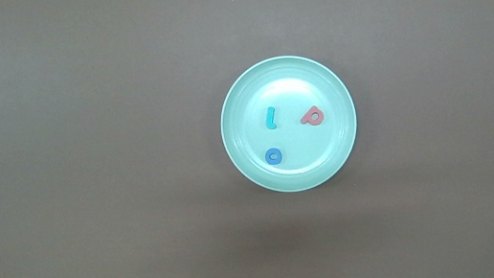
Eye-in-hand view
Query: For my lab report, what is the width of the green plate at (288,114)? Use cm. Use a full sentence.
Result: Measured across, the green plate at (288,114) comes to 19.6cm.
